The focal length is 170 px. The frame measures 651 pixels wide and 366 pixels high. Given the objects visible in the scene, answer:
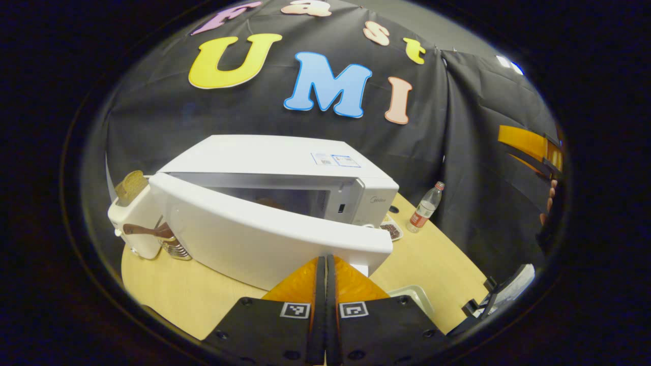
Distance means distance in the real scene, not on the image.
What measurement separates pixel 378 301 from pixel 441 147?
1042 millimetres

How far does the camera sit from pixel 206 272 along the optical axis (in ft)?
0.861

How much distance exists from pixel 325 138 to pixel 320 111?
141 mm

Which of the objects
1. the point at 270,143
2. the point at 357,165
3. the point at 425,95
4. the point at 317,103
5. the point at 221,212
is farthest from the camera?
the point at 425,95

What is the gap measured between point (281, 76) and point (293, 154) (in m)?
0.438

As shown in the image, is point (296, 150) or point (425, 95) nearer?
point (296, 150)

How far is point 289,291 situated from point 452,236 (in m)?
1.155

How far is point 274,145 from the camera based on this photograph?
355mm

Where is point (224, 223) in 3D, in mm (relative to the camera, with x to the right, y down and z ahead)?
(-98, 40, 131)

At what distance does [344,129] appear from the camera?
0.700 m

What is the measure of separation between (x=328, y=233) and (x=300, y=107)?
1.986ft

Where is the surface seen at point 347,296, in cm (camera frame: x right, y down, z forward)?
(1.3, 7.4, 7.5)

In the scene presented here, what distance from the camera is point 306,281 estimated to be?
0.094 m

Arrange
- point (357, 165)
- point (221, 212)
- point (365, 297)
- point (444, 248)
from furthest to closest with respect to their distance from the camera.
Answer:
point (444, 248), point (357, 165), point (221, 212), point (365, 297)

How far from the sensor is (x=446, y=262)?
15.36 inches

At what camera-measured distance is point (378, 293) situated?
0.076 m

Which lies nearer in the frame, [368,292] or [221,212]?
[368,292]

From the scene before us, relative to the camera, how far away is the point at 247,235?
13.4cm

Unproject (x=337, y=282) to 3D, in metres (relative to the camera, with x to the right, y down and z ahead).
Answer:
(0.008, 0.073, 0.092)

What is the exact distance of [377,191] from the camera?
0.264 meters

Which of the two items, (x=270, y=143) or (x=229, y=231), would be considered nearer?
(x=229, y=231)

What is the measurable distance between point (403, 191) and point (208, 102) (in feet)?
3.595

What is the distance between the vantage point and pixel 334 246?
12.9 centimetres
